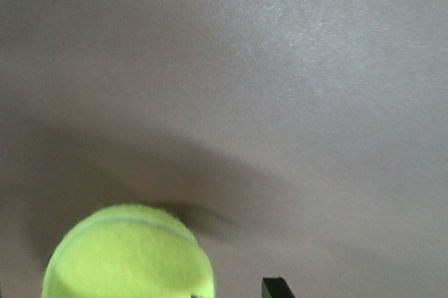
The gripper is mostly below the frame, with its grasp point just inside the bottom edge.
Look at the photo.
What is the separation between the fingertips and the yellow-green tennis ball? Measured from the fingertips, the yellow-green tennis ball is 0.017 meters away.
